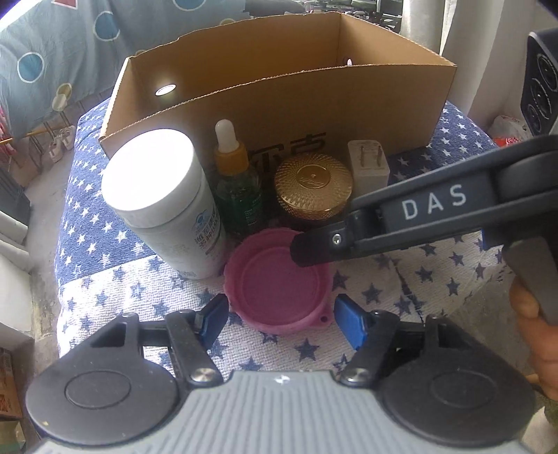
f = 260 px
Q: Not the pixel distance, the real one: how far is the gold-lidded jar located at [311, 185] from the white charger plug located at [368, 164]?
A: 47 mm
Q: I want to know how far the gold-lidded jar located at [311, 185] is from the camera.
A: 181 mm
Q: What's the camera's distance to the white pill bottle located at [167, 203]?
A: 108 mm
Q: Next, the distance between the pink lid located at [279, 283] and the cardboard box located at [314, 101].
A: 129 mm
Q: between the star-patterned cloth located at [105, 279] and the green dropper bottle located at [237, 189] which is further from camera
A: the star-patterned cloth
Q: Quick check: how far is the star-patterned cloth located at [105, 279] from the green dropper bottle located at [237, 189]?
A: 150 mm
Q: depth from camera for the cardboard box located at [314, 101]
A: 165 mm
